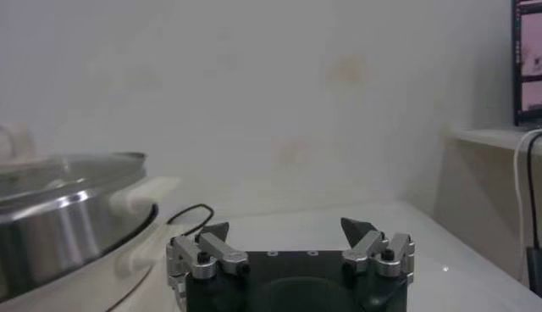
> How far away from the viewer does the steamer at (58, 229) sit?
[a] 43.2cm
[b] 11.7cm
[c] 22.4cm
[c] 22.4cm
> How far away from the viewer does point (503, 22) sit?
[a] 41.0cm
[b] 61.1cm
[b] 61.1cm
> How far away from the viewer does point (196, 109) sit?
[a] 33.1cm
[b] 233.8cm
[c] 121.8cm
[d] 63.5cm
[d] 63.5cm
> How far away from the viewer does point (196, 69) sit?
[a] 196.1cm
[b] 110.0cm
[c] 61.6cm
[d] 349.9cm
[c] 61.6cm
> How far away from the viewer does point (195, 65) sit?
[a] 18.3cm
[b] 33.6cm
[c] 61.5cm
[c] 61.5cm
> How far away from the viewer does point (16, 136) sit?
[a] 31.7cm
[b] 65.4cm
[b] 65.4cm
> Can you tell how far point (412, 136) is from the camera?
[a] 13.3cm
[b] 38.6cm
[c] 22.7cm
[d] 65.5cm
[d] 65.5cm
